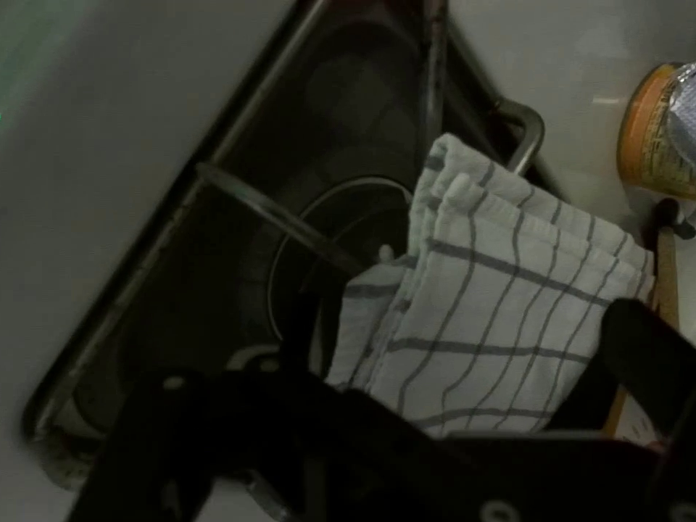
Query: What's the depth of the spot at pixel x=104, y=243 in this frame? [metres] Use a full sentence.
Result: The spot at pixel x=104, y=243 sits 0.169m from the camera.
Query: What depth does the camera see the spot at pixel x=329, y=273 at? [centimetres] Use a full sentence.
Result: The spot at pixel x=329, y=273 lies at roughly 24.0cm from the camera.
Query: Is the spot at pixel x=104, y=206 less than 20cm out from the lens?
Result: yes
